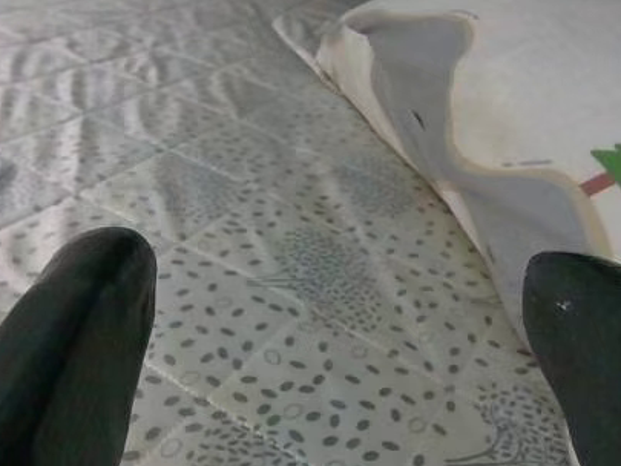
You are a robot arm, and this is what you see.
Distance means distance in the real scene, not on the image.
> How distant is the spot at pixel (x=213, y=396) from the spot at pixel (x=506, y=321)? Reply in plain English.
Approximately 20.4 cm.
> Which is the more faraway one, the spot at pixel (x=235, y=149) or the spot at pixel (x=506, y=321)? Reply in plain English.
The spot at pixel (x=235, y=149) lies farther out.
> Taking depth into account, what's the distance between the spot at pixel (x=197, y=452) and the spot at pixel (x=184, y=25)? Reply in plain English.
My estimate is 65.1 cm.
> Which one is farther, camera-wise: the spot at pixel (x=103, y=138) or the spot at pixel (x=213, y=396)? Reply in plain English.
The spot at pixel (x=103, y=138) lies farther out.
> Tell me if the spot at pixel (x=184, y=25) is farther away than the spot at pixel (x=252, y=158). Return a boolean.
True
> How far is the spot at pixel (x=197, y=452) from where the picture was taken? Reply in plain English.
The spot at pixel (x=197, y=452) sits about 29.8 cm away.
